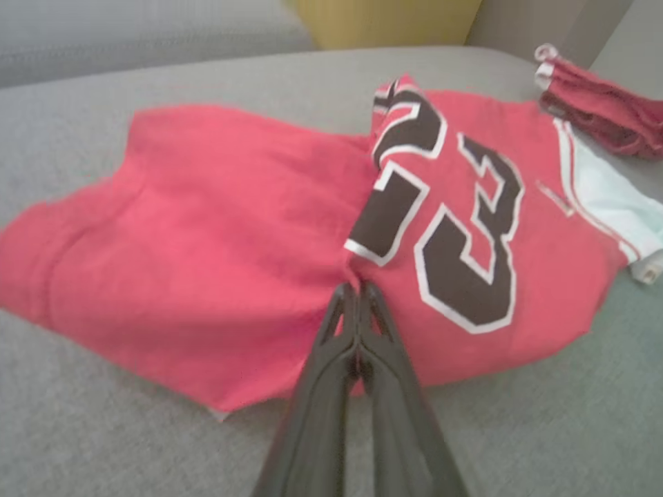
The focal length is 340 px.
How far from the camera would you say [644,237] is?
21.8cm

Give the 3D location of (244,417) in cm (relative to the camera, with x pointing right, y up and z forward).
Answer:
(-3.3, -6.5, 12.8)

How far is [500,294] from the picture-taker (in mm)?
119

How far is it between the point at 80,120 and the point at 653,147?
493mm

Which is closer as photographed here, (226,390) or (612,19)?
(226,390)

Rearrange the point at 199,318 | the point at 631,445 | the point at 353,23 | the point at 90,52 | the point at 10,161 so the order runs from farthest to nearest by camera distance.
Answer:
1. the point at 353,23
2. the point at 90,52
3. the point at 10,161
4. the point at 631,445
5. the point at 199,318

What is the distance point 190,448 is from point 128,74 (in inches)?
11.53

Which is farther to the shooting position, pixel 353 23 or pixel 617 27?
pixel 617 27

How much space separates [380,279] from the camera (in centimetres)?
10.3

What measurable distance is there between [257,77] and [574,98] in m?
0.321

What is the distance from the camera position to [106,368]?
13.0cm

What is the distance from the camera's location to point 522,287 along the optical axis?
133 millimetres

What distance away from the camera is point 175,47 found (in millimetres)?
453

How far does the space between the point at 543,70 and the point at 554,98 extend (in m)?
0.032

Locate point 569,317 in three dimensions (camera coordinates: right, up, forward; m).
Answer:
(0.100, -0.029, 0.132)

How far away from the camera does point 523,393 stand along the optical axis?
0.514 ft

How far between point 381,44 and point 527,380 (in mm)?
590

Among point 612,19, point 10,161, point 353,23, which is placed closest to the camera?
point 10,161

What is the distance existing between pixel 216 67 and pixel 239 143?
9.23 inches

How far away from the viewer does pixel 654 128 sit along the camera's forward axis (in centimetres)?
29.8

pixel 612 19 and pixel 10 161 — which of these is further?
pixel 612 19

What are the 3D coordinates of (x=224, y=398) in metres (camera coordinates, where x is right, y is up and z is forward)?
(-0.036, -0.050, 0.112)

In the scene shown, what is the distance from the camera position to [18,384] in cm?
12.2
